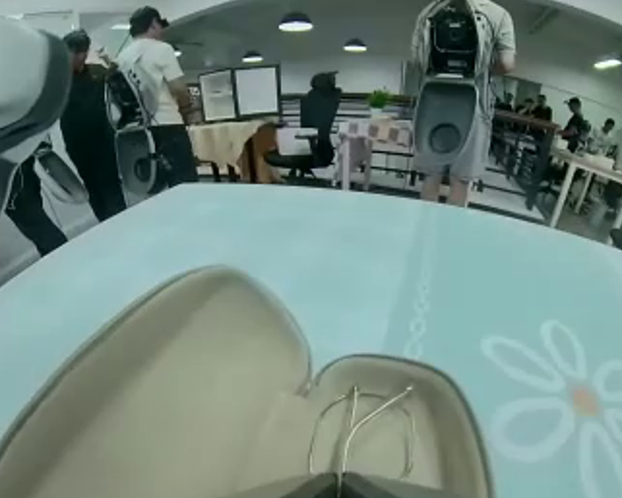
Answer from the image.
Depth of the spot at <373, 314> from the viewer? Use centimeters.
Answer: 21.7
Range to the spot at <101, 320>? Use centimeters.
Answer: 23.0
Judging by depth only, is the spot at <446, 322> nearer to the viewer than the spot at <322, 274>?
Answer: yep
